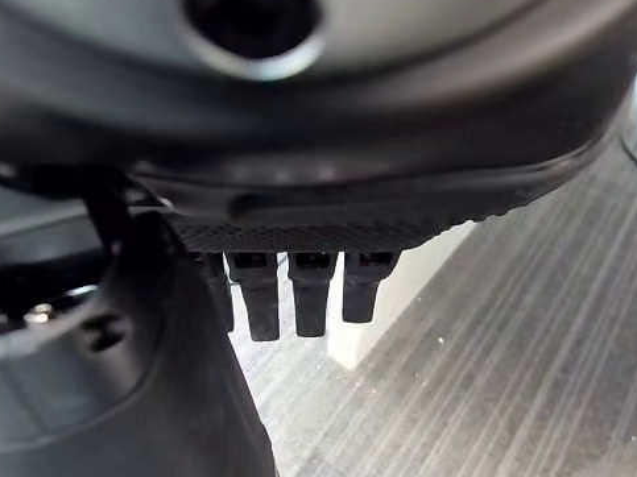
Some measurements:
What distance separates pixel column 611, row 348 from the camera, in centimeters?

It's about 63.4 centimeters away.

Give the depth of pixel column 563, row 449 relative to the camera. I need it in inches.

About 21.1 inches.

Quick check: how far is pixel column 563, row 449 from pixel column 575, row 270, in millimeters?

My estimate is 312 millimeters.

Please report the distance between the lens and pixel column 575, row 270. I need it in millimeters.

712 millimeters or so.

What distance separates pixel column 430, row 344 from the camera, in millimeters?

604 millimeters, roughly.

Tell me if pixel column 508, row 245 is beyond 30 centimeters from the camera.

Yes

